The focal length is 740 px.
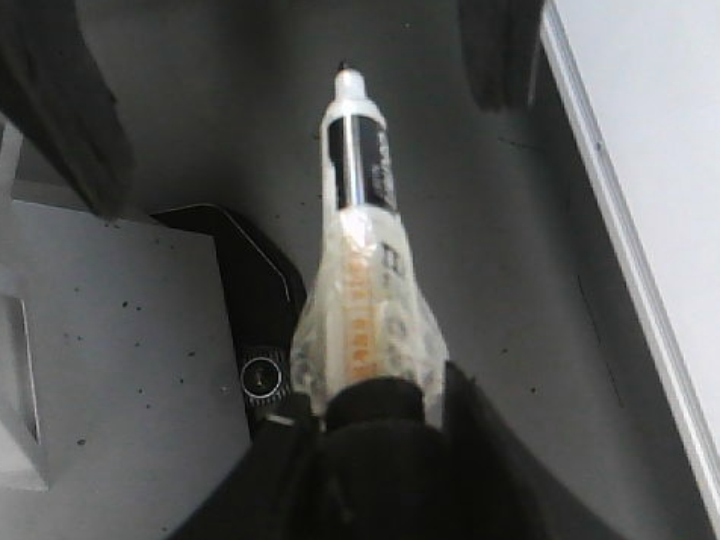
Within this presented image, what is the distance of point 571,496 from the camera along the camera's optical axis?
81mm

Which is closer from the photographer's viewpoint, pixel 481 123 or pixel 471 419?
pixel 471 419

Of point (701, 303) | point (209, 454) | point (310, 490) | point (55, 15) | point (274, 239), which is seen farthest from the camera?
point (274, 239)

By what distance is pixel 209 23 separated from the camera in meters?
1.213

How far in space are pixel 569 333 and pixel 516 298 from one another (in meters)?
0.091

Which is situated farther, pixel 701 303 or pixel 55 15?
pixel 701 303

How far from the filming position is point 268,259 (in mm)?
1026

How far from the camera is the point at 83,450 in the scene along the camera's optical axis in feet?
1.937

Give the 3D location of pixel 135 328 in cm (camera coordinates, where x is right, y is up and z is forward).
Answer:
(-20.9, -5.5, 70.1)

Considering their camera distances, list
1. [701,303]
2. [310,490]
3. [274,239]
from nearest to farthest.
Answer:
[310,490] → [701,303] → [274,239]

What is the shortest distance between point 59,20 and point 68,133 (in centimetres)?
1.9

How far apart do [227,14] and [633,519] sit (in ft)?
3.213

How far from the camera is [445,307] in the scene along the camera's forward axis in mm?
1106

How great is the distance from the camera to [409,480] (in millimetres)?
91

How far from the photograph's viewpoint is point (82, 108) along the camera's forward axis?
0.129 metres

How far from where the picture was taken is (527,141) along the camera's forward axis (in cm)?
115.8

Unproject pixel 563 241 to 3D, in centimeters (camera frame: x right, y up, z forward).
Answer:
(30.8, 4.4, 112.3)

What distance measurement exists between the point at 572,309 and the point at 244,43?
2.188 ft

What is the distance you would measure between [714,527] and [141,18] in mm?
1120

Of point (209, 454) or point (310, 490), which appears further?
point (209, 454)

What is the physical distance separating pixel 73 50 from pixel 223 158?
105.7 cm

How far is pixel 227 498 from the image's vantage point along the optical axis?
0.083 metres

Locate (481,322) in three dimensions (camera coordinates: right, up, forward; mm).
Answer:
(180, -78, 1100)
